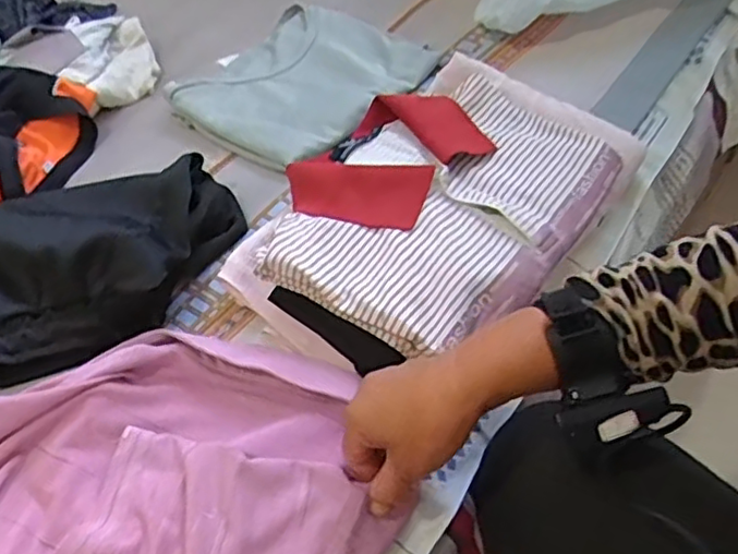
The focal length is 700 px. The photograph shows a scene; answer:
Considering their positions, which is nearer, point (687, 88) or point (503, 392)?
point (503, 392)

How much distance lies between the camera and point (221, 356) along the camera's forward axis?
53.8cm

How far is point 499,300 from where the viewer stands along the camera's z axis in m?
0.538

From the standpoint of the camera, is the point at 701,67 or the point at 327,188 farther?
the point at 701,67

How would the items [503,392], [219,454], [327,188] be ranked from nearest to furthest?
[503,392], [219,454], [327,188]

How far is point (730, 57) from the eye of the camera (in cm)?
85.3

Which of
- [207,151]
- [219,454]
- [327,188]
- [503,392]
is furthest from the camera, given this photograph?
[207,151]

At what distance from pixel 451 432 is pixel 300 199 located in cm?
24.9

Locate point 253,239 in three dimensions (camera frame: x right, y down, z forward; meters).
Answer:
(-0.097, -0.032, 0.588)

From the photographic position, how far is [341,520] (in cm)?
46.0

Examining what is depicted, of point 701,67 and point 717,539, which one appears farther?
point 701,67

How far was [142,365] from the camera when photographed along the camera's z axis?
53.3 centimetres

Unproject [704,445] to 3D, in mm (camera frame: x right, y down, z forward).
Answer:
(463, 232, 953)

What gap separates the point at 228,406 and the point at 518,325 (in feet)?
0.789

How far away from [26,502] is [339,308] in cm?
26.0

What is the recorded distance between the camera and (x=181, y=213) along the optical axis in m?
0.631

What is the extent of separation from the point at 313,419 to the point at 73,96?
1.616ft

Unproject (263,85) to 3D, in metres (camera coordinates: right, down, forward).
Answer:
(-0.119, -0.215, 0.783)

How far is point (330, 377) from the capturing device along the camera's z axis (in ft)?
1.717

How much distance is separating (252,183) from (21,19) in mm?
444

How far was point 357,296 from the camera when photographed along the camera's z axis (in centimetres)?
52.5

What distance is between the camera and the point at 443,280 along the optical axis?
0.539 meters

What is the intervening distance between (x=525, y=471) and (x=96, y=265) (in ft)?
1.191
